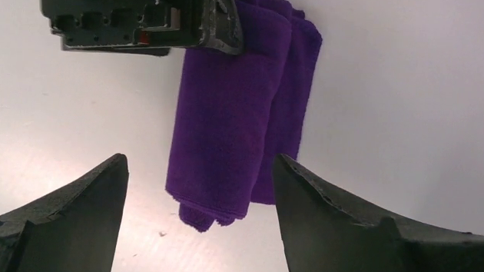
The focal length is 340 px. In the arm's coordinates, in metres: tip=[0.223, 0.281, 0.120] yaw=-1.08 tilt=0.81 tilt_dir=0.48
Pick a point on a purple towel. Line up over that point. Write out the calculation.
Purple towel: at (244, 91)
Going straight down, the gripper lands at: (197, 148)
Gap right in the picture ≈ 0.028 m
Gap up in the picture ≈ 0.034 m
Picture right, in the arm's axes = (cos(yaw), sin(yaw)) = (cos(-1.08), sin(-1.08)) = (0.471, -0.882)
Picture up, in the arm's axes = (-sin(yaw), cos(yaw)) = (0.882, 0.471)
Move = gap right × picture right + gap up × picture up = 0.028 × (0.471, -0.882) + 0.034 × (0.882, 0.471) = (0.043, -0.009) m
Target = tip + move = (0.223, 0.281) + (0.043, -0.009) = (0.266, 0.272) m
Length of the move = √(0.043² + (-0.009)²) = 0.044 m
Lined up already (within 0.02 m)? 0.044 ≥ 0.02, so no
